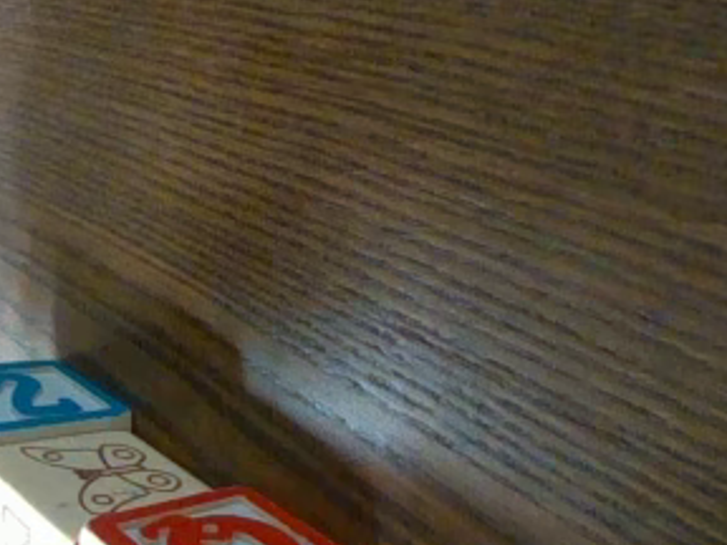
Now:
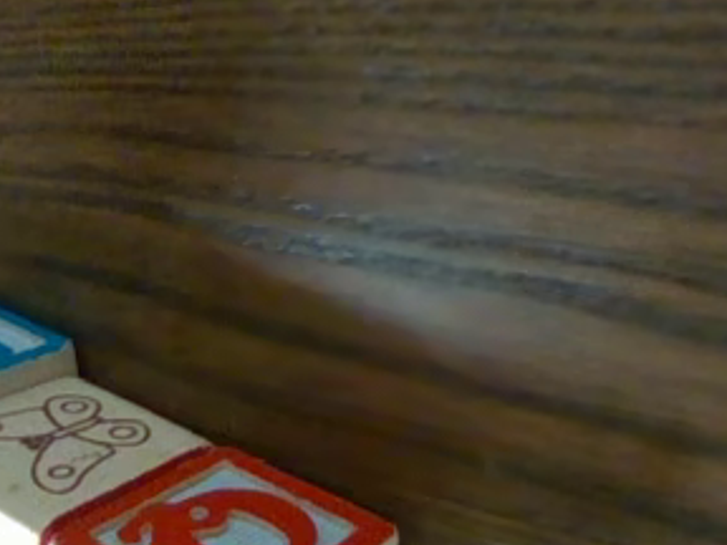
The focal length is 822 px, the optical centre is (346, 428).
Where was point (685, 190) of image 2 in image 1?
out of view
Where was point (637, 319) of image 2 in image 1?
out of view
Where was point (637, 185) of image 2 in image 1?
[514, 535]
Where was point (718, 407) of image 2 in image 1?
out of view
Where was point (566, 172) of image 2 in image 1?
[474, 504]
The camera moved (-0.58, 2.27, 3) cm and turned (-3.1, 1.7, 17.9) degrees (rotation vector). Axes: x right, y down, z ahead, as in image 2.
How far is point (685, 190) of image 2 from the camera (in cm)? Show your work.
In image 1: out of view, so can't triangulate
Estimated depth ≈ 7.0 cm
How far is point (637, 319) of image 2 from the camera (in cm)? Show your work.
In image 1: out of view, so can't triangulate
Estimated depth ≈ 7.6 cm
